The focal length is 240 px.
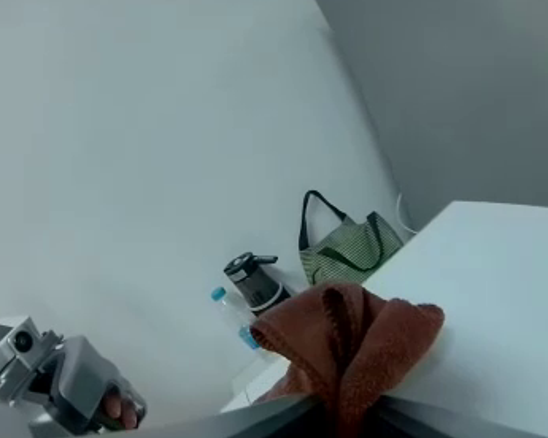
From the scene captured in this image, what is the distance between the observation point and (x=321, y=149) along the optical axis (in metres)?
0.605

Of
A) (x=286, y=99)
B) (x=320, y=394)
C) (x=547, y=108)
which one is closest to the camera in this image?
(x=320, y=394)

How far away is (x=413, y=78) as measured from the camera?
0.380 meters

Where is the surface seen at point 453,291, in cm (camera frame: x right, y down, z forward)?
(11.5, 4.3, 12.2)

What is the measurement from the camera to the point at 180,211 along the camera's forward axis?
0.532 meters

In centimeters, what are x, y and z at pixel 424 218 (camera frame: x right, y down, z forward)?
(35.6, -1.6, 50.7)

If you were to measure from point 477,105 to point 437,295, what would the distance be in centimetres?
38.1

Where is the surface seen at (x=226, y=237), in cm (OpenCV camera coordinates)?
(-10.6, 3.9, 55.8)

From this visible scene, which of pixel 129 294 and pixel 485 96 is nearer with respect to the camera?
pixel 485 96

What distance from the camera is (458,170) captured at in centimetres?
38.7

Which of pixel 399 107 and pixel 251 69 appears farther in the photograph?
pixel 251 69

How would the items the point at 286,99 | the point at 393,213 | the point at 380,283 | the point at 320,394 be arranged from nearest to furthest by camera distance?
the point at 320,394, the point at 380,283, the point at 286,99, the point at 393,213

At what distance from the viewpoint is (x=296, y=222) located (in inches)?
23.42

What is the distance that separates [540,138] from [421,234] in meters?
0.311

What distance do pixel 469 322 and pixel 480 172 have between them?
402mm

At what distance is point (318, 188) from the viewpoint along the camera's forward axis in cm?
60.6

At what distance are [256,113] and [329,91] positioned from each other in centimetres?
19.9

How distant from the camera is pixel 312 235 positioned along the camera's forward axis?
60.7 centimetres

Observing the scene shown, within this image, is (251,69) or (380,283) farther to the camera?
(251,69)

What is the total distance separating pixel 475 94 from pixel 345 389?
467 mm

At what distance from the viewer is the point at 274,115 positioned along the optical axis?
571mm

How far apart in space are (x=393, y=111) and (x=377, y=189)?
0.252 metres

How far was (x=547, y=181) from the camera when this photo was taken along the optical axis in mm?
244
